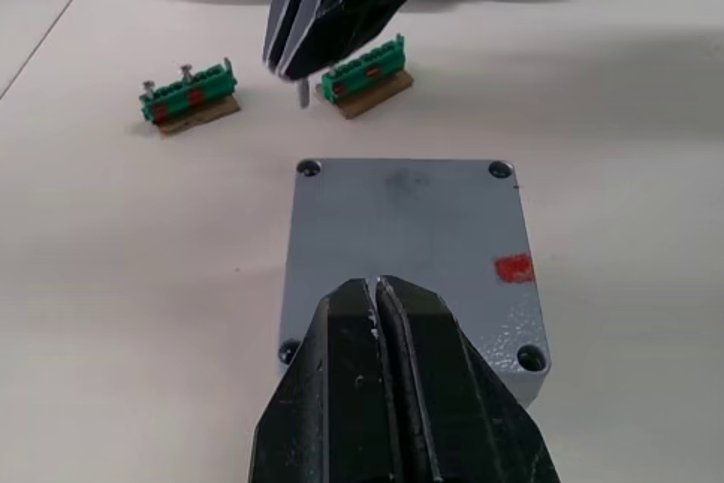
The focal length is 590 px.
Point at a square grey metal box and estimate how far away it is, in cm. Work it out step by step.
Pixel: (437, 225)
Edges: (287, 259), (536, 285)
Size in the image = √((536 − 287)² + (285 − 259)²) = 250 px
True size ≈ 7.1 cm
Distance = focal length × true size / size in the image = 590 × 7.1 / 250 = 16.8 cm
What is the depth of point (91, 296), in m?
0.24
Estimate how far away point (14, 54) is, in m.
0.34
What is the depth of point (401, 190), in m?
0.19
